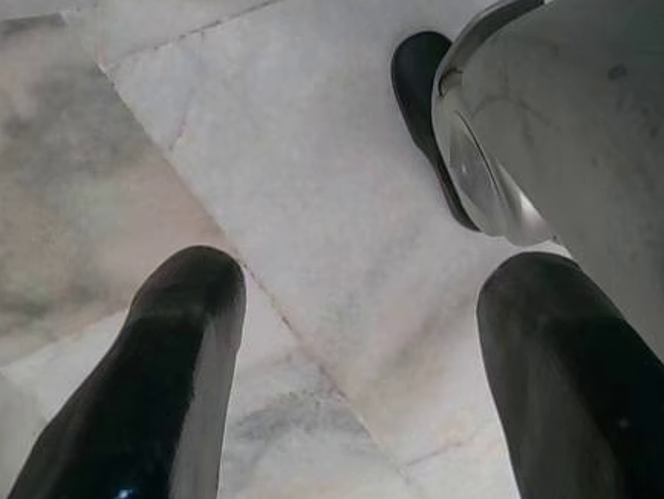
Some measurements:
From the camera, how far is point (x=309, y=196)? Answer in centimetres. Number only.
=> 58.7
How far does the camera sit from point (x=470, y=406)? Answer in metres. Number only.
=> 0.638
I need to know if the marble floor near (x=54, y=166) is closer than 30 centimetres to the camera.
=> No
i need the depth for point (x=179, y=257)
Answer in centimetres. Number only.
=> 9.8
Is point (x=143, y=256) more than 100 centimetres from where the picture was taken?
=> No
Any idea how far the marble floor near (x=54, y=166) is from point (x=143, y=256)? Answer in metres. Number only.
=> 0.118
